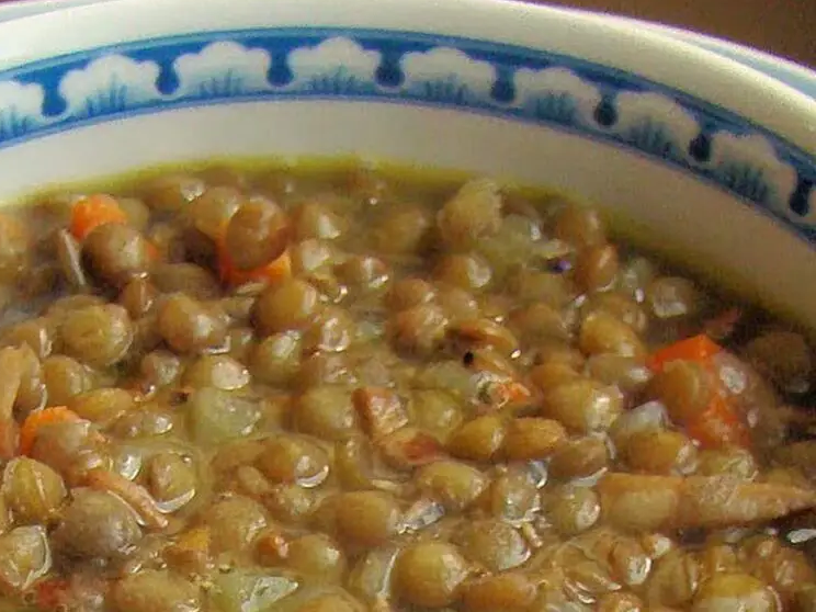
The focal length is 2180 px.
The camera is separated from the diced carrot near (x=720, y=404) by 207 millimeters.
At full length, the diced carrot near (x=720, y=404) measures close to 11 millimeters.
